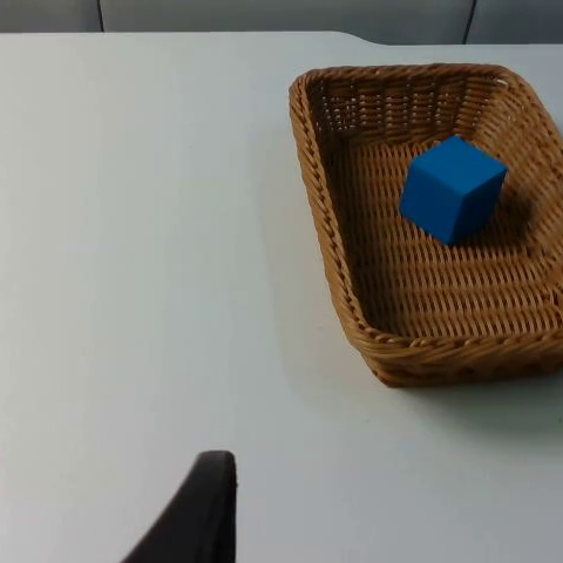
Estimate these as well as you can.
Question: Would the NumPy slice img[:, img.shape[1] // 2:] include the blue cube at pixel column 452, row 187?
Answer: yes

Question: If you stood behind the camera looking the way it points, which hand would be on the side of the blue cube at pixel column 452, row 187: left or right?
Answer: right

